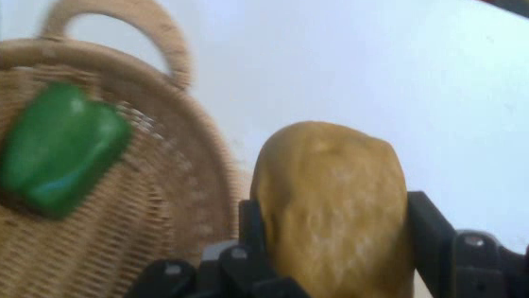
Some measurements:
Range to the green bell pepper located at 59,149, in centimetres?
36.6 centimetres.

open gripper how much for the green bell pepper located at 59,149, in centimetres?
7.9 centimetres.

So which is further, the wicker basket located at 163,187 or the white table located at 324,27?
The white table.

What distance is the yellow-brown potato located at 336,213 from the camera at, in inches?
6.5 inches.

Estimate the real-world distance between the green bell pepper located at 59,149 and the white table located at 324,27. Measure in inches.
9.9 inches.

